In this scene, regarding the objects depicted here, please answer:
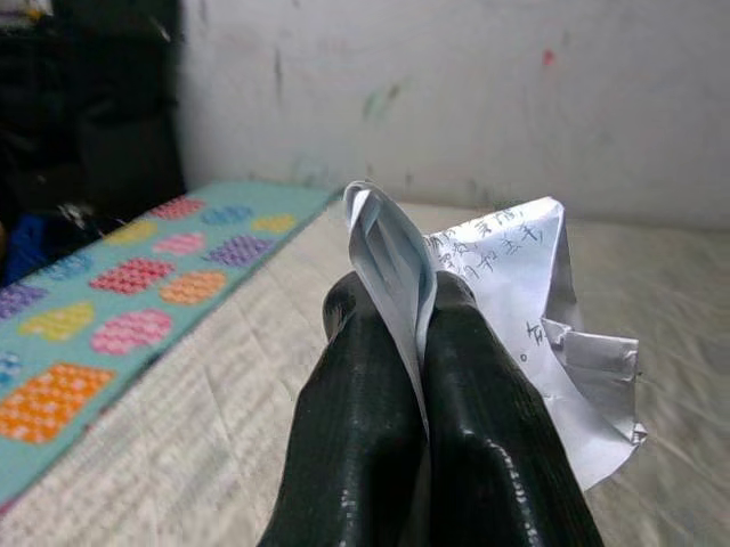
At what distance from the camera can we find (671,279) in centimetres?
92.4

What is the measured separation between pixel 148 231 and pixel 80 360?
50.2 centimetres

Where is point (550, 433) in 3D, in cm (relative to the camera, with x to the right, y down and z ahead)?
(2.5, 2.2, 6.1)

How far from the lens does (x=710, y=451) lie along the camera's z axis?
0.569 meters

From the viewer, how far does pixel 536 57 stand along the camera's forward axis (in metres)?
1.117

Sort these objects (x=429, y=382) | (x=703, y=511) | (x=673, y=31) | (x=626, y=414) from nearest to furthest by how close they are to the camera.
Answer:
1. (x=429, y=382)
2. (x=626, y=414)
3. (x=703, y=511)
4. (x=673, y=31)

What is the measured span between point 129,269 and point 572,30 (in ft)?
3.713

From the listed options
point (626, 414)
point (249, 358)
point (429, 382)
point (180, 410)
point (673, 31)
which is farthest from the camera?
point (673, 31)

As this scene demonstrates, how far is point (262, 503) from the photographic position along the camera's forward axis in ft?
1.710

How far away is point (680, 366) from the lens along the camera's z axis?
70.6cm

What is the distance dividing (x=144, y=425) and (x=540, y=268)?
0.647 meters

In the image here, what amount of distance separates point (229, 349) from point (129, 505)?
28.3cm

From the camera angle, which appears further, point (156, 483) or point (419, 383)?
point (156, 483)

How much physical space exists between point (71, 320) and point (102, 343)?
115 mm

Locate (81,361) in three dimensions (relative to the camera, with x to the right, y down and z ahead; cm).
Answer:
(-45.1, 14.7, 75.0)

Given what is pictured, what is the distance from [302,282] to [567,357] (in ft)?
2.798

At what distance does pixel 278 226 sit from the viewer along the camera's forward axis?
120.0 cm

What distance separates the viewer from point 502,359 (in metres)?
0.066

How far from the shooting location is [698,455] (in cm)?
56.4

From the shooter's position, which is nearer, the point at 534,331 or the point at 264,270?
the point at 534,331

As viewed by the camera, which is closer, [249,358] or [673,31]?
[249,358]

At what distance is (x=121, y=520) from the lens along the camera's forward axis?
1.678 ft

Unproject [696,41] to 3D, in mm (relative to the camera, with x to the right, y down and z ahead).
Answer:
(711, -488, 995)
